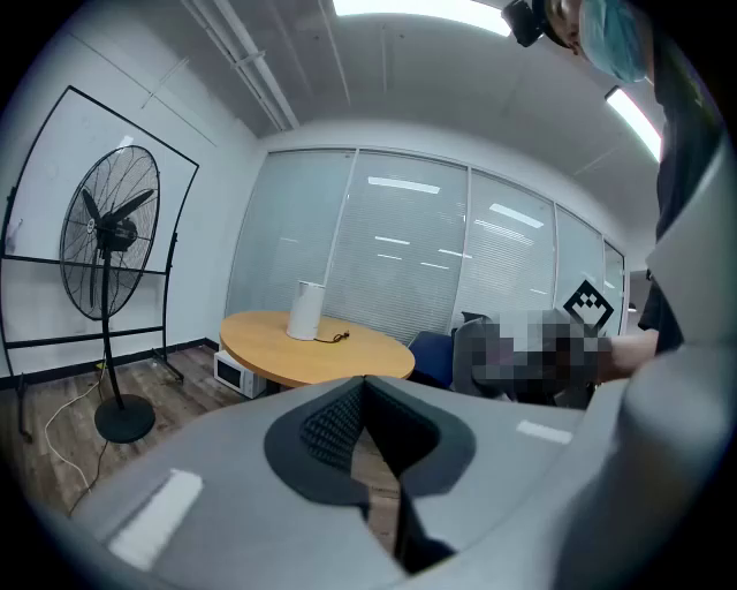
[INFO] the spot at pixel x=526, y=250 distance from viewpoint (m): 1.2
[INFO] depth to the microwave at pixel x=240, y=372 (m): 1.2
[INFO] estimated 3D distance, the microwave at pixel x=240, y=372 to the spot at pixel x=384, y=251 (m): 1.6
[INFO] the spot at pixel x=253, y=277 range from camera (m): 1.6
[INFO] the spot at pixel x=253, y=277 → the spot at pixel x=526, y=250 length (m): 2.6
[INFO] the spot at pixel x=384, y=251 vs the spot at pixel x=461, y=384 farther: spot at pixel x=384, y=251
